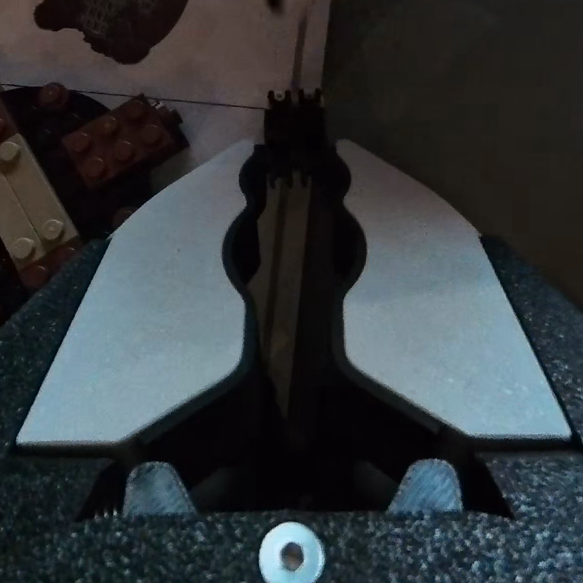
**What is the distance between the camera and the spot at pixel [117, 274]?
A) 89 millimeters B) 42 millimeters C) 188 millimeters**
A)

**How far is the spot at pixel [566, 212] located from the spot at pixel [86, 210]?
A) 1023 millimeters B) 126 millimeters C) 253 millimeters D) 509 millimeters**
B)

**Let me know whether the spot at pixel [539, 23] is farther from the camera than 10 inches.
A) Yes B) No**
B)

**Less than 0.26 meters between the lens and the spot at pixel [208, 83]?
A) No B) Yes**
B)

